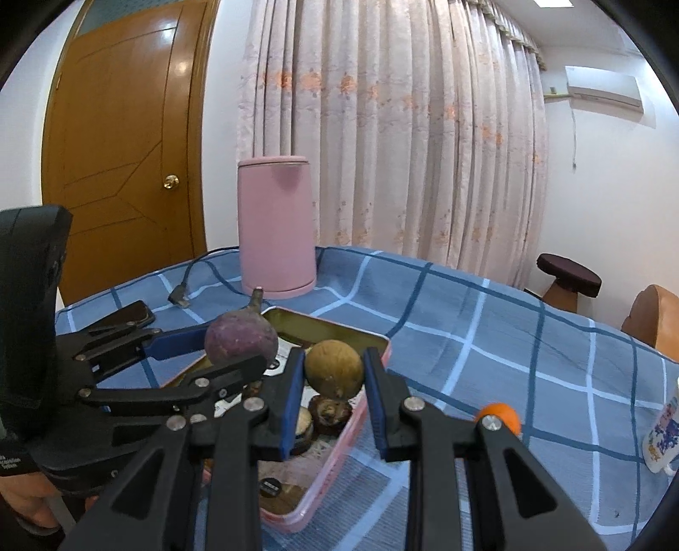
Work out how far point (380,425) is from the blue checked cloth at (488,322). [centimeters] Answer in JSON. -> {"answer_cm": 32.8}
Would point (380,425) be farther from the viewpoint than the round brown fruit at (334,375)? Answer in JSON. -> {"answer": false}
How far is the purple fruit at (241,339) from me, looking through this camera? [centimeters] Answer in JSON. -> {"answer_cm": 14.6}
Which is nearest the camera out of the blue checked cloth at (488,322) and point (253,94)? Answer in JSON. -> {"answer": "blue checked cloth at (488,322)"}
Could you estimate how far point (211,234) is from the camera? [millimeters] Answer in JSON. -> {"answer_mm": 1030}
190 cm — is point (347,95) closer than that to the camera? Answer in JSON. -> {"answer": true}
